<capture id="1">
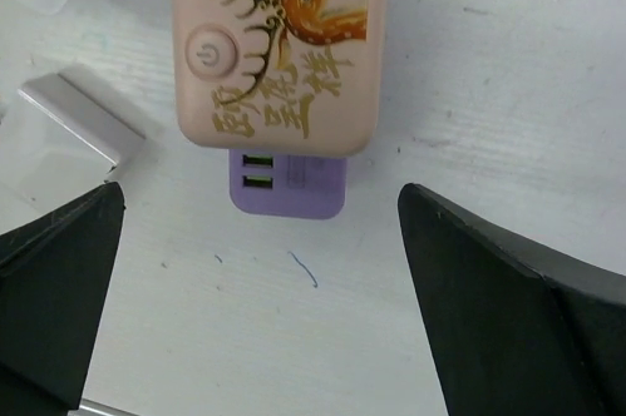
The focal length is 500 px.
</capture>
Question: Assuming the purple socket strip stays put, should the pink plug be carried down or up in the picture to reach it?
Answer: down

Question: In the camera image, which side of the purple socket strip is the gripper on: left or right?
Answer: left

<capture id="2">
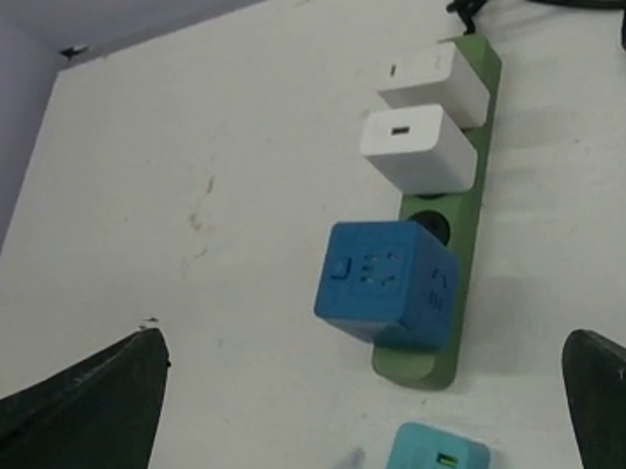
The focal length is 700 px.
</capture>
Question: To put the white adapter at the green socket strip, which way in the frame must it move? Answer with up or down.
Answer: down

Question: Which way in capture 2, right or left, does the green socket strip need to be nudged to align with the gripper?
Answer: left

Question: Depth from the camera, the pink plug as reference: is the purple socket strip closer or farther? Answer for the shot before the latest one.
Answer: farther

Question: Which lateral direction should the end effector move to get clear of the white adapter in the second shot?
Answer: left

